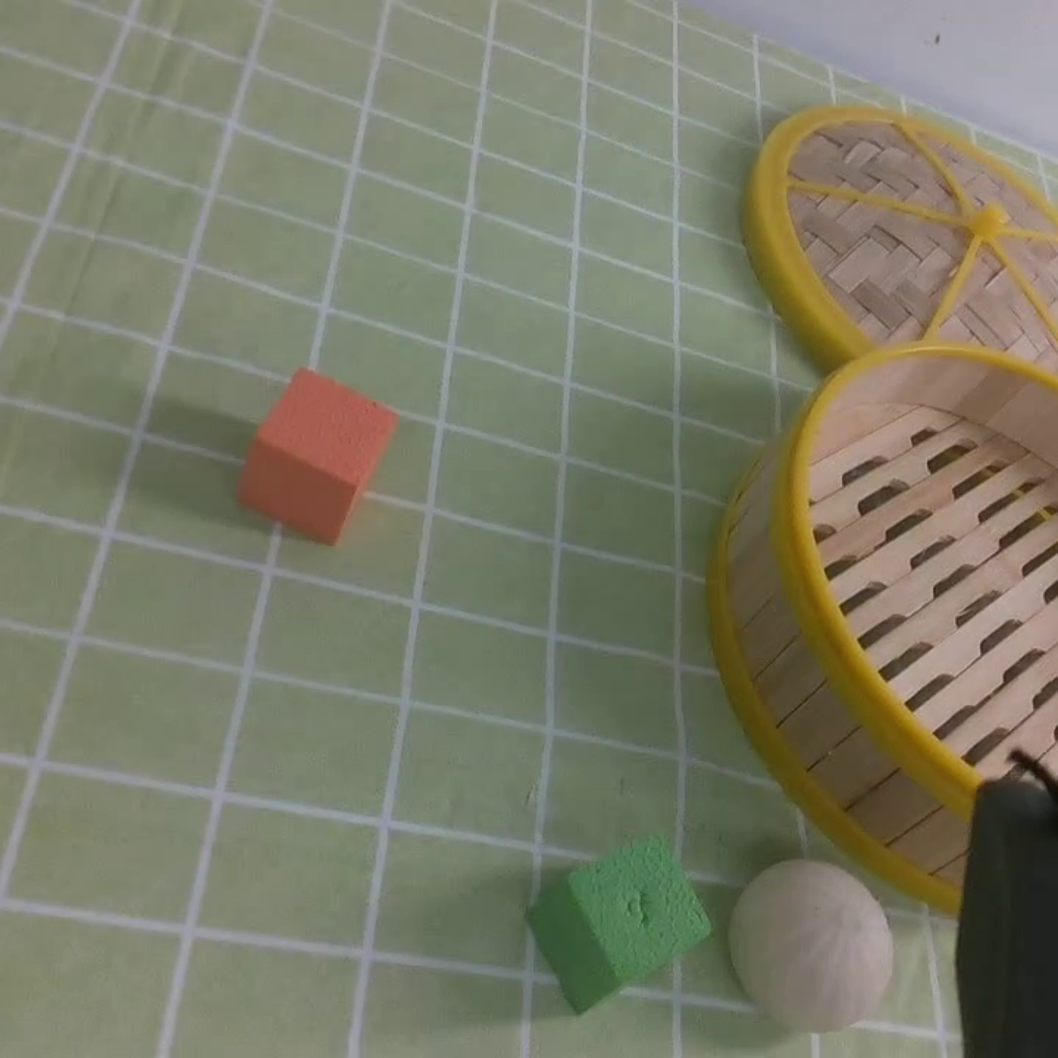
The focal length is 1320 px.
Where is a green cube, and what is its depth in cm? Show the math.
Location: (616, 916)
Opposite edges: (546, 958), (688, 883)
Apparent size = sqrt((688 - 546)**2 + (958 - 883)**2) = 161 px
Actual size ~ 4.7 cm
Distance from the camera = focal length * actual size / apparent size = 1320 * 4.7 / 161 = 38.5 cm
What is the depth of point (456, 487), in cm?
47.8
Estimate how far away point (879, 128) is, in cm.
69.7
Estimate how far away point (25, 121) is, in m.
0.483
